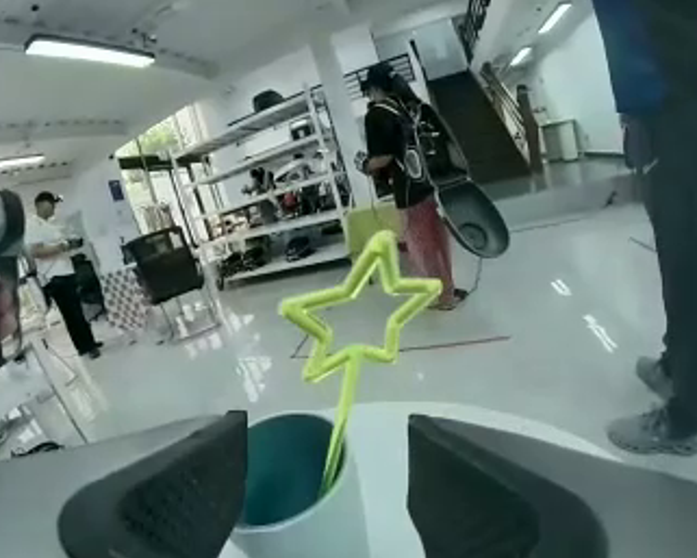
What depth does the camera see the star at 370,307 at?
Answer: 8.4 ft
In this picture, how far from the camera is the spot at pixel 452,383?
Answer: 4.7 ft
